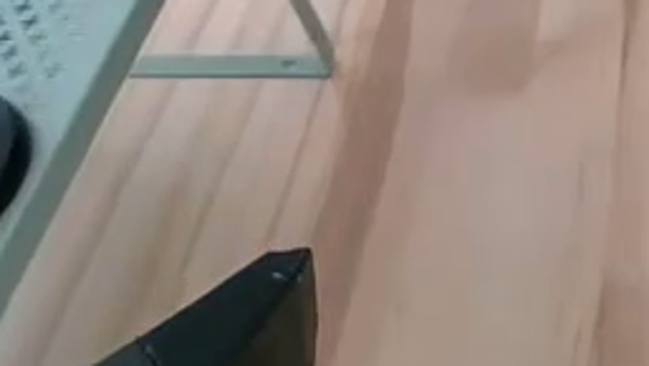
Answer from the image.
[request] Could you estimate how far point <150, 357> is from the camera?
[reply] 75 millimetres or so.
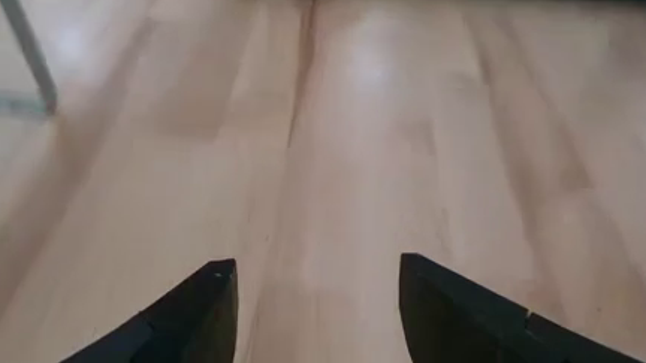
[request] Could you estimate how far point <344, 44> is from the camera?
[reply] 399 millimetres or so.
